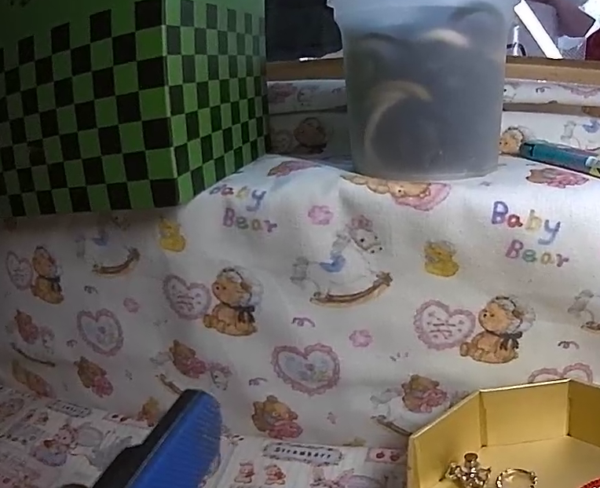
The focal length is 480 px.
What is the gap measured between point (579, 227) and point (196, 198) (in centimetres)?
17.7

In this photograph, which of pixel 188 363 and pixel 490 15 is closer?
pixel 490 15

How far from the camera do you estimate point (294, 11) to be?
1.967 feet

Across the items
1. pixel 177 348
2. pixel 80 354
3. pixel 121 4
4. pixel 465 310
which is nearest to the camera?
pixel 121 4

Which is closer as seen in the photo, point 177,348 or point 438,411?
point 438,411

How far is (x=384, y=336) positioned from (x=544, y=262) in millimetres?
84

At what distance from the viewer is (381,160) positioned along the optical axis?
22.3 cm

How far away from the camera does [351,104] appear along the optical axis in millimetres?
231

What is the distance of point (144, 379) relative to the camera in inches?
11.09

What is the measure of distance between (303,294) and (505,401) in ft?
0.379

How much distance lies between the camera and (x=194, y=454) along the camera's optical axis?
0.100 meters

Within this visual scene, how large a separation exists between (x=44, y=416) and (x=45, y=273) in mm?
101

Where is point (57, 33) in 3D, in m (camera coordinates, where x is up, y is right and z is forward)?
(0.098, -0.124, 0.197)

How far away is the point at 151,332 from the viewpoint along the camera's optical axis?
26.7cm

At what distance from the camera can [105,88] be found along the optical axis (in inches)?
7.88

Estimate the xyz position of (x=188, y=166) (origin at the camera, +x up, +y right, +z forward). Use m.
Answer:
(0.035, -0.053, 0.218)

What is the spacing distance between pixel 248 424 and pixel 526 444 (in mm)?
158

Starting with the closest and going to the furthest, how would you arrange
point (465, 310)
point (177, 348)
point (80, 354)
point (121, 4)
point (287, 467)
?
point (121, 4)
point (465, 310)
point (287, 467)
point (177, 348)
point (80, 354)

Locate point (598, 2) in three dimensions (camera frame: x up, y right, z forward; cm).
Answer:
(82.2, 92.7, 121.3)

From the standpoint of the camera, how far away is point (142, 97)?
197 mm

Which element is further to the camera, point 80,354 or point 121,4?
point 80,354

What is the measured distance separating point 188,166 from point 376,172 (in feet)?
0.293

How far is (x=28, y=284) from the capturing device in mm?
283
